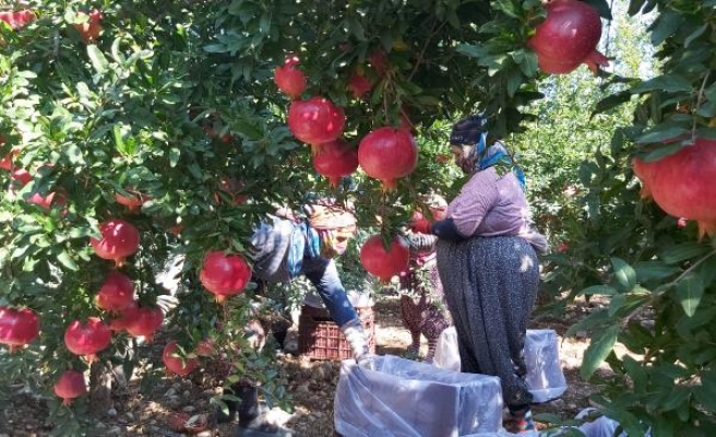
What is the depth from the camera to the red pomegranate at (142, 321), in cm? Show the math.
Edges: (156, 307), (135, 337)
Actual span across the line of sight ≈ 9.2 cm
Apparent span = √((156 − 135)² + (337 − 307)²) = 37 px
Focal length ≈ 690 px
Depth = focal length × actual span / apparent span = 690 × 9.2 / 37 = 171.6 cm
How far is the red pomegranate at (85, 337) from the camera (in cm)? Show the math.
Edges: (99, 318), (71, 352)
Actual span across the line of sight ≈ 10.8 cm
Apparent span = √((99 − 71)² + (352 − 318)²) = 44 px
Depth = focal length × actual span / apparent span = 690 × 10.8 / 44 = 169.4 cm
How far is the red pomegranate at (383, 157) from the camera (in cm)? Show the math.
Edges: (387, 126), (387, 189)
Actual span across the line of sight ≈ 10.4 cm
Apparent span = 189 − 126 = 63 px
Depth = focal length × actual span / apparent span = 690 × 10.4 / 63 = 113.9 cm
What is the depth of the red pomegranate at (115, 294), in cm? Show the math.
Edges: (115, 271), (115, 312)
Actual span across the line of sight ≈ 9.7 cm
Apparent span = 312 − 271 = 41 px
Depth = focal length × actual span / apparent span = 690 × 9.7 / 41 = 163.2 cm
